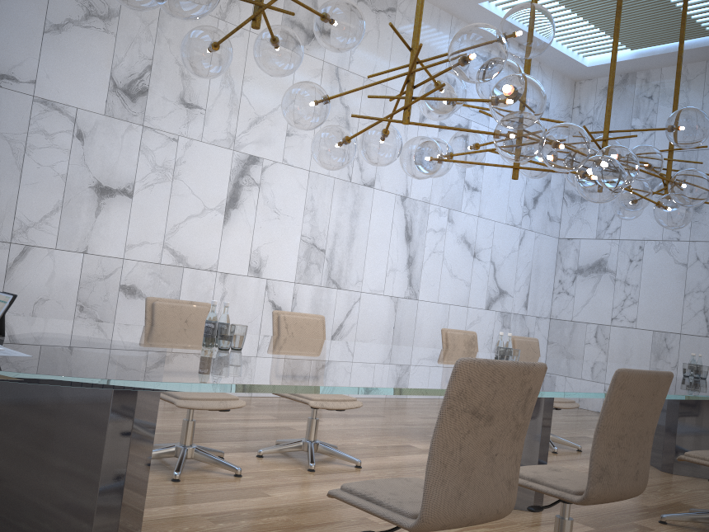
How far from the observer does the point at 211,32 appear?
3826 millimetres

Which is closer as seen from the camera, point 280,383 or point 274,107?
point 280,383

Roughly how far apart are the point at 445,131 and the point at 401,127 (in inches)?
32.0

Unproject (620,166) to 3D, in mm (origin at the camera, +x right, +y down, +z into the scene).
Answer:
(1521, -572, 4209)

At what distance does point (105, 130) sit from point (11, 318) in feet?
11.1

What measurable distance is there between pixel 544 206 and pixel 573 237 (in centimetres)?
66

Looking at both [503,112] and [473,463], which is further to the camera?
[503,112]

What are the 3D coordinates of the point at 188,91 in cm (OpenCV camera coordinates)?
(-161, -170, 703)

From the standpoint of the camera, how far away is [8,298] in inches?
106

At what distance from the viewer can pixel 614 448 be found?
10.1 ft

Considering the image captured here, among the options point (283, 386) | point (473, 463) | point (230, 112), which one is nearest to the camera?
point (283, 386)

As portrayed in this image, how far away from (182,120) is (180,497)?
4199mm

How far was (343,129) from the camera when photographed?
14.6 ft

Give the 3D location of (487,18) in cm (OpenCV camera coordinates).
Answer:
(173, -322, 951)

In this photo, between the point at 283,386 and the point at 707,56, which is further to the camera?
the point at 707,56

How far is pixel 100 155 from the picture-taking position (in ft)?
21.3

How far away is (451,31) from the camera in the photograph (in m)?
9.53

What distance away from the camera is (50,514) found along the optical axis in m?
2.62

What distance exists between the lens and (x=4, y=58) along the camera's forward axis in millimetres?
5903

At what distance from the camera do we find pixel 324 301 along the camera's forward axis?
8311mm

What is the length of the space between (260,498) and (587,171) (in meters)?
2.59

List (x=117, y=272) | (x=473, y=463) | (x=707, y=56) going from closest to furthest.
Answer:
(x=473, y=463)
(x=117, y=272)
(x=707, y=56)

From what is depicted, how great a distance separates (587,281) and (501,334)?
21.8ft
